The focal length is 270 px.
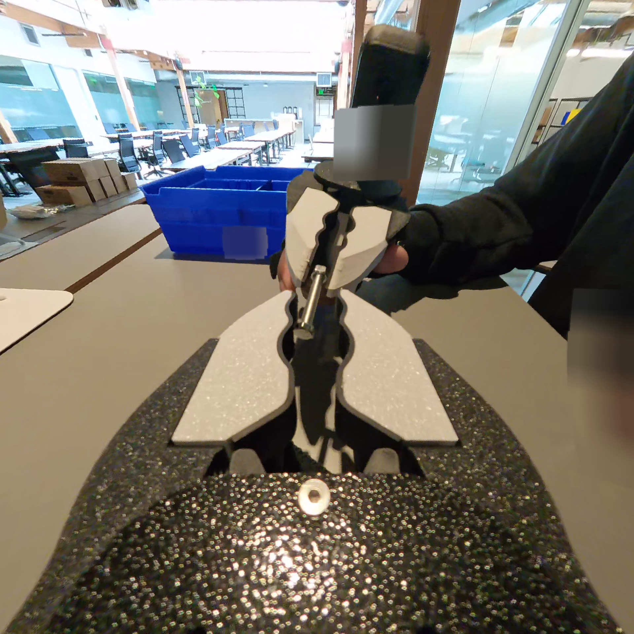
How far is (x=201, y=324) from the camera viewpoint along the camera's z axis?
0.30 metres

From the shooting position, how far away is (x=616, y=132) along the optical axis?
259 millimetres

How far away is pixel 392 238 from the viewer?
173 millimetres

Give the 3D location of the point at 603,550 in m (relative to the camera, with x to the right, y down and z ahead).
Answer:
(0.157, 0.128, 0.146)

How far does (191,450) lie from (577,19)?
355.0 cm

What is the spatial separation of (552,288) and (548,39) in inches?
142.23

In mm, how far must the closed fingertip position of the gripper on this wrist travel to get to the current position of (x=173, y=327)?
216

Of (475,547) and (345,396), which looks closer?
(475,547)

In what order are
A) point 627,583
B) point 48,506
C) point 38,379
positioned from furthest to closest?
point 38,379
point 48,506
point 627,583

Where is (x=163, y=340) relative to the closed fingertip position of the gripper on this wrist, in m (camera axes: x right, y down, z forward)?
(-0.158, 0.034, 0.130)

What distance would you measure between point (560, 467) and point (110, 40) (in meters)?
7.97

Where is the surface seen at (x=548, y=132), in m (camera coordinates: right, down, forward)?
(2.704, -2.149, 3.105)

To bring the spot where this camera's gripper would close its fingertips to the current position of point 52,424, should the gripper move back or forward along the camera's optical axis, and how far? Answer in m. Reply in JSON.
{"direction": "forward", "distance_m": 0.056}

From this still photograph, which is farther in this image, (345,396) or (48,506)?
(48,506)

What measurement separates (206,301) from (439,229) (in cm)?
30.0

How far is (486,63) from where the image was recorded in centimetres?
308.2

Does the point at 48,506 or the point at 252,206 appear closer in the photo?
the point at 48,506

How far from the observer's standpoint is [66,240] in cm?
48.2

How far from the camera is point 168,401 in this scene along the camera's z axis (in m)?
0.07

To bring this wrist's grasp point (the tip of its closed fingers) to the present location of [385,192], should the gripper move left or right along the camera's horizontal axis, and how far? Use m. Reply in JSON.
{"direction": "right", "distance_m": 0.053}

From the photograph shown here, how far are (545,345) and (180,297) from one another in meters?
0.42

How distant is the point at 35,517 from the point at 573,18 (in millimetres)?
3611

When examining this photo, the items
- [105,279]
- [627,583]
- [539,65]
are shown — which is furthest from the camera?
[539,65]

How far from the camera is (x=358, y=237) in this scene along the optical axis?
0.17 meters

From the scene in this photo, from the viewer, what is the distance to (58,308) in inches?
12.22

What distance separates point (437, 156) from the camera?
3.98m

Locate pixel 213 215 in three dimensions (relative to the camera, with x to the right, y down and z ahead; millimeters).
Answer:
(-153, -150, 394)
